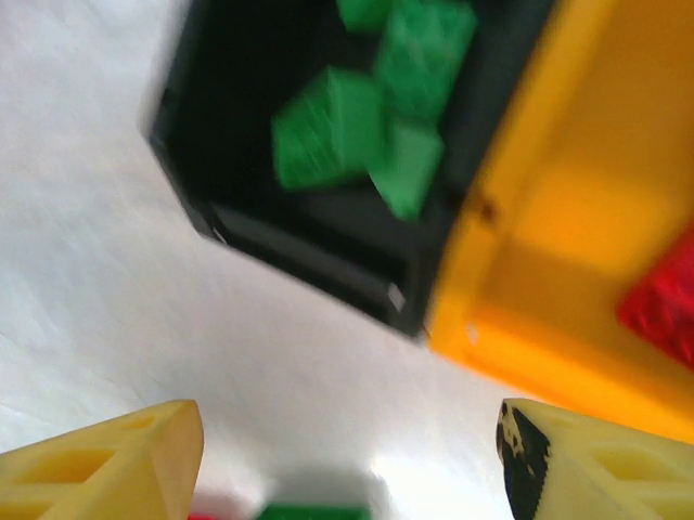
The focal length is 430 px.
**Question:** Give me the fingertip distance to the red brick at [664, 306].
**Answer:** ~12.8 cm

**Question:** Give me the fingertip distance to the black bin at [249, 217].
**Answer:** ~11.2 cm

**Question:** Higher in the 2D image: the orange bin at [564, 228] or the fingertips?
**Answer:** the orange bin at [564, 228]

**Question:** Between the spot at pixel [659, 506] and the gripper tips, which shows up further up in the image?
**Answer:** the gripper tips

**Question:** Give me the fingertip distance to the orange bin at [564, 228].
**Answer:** ~13.2 cm

